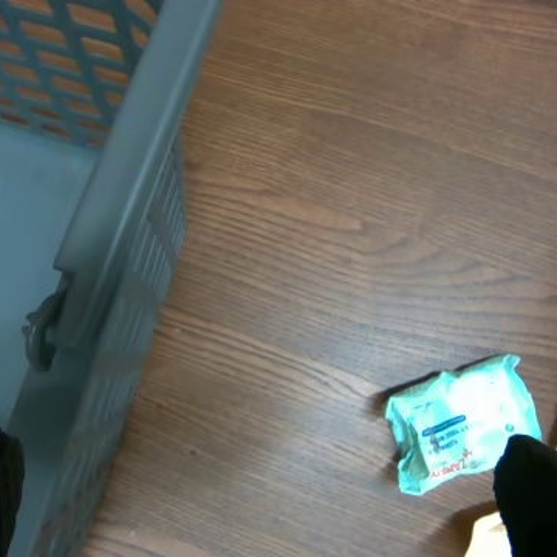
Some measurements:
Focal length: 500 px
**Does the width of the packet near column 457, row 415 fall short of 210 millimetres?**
yep

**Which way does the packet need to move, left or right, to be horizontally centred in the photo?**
left

